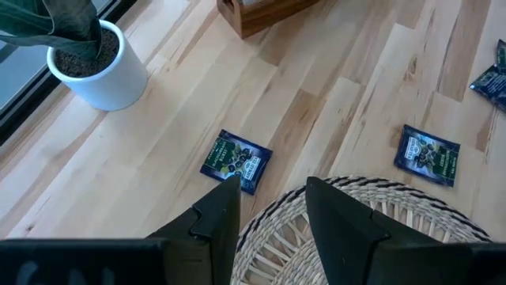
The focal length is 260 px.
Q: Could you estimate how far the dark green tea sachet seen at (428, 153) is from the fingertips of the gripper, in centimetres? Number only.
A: 32.0
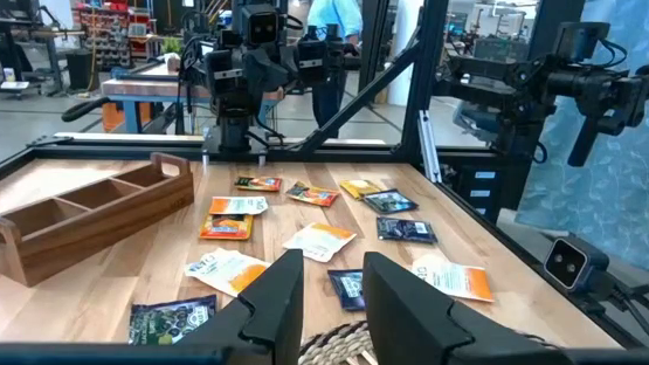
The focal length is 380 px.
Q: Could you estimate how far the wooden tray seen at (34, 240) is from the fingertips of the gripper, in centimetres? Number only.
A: 37.4
